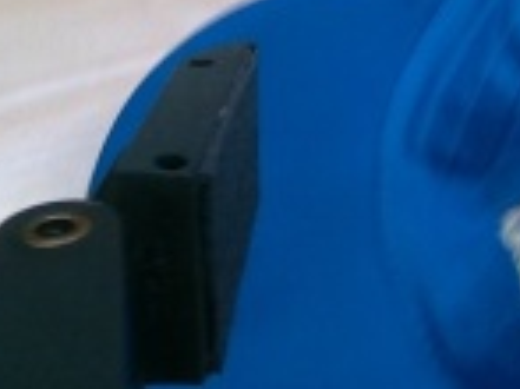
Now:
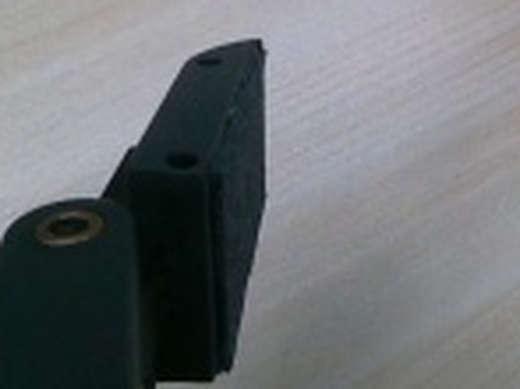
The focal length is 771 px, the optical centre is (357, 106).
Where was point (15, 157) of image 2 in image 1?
hidden
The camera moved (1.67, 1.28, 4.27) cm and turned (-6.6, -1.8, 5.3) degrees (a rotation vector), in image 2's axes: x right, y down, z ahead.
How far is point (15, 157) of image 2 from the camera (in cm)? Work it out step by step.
Same point in image 1: hidden, so can't triangulate
Depth by eye: about 14.1 cm
